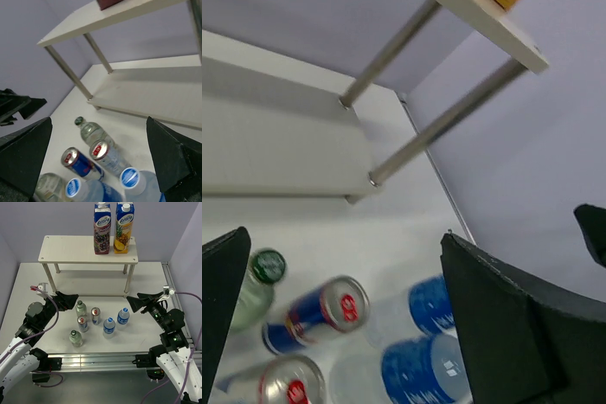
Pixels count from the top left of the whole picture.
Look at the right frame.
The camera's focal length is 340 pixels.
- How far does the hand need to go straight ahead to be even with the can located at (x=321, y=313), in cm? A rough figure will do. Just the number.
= 3
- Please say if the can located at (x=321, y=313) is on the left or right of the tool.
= left
